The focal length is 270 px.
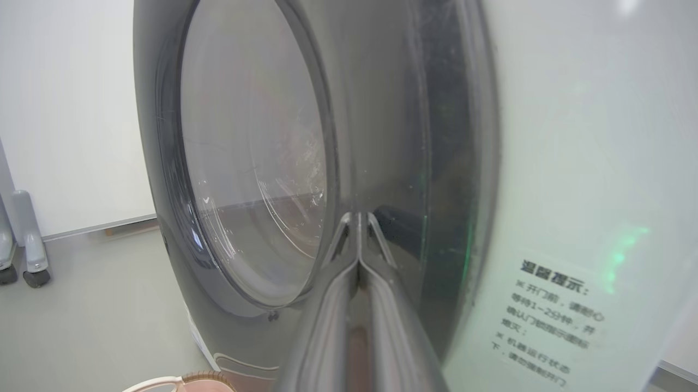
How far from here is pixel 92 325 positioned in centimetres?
66.8

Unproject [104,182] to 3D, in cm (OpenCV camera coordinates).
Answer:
(-78.6, -11.7, 84.8)

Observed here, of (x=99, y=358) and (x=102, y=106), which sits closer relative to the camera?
(x=99, y=358)

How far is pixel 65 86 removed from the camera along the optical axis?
0.736 meters

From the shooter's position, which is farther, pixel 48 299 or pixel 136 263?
pixel 136 263

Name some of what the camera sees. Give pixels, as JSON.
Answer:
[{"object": "washing machine", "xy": [572, 135]}, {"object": "door", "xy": [436, 164]}]

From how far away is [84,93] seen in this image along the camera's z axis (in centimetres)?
76.8

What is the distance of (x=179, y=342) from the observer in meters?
0.629

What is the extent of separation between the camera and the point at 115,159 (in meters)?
0.859

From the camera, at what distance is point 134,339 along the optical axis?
63.3 centimetres

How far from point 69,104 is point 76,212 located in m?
0.326

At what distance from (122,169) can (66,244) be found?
0.931ft

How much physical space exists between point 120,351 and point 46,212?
0.520 m

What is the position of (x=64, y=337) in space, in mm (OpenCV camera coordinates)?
(-689, 292, 617)

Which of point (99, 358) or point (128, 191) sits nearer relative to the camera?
point (99, 358)

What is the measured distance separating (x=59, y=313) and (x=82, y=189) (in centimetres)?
37.3

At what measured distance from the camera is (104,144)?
831mm

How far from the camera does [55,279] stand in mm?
792
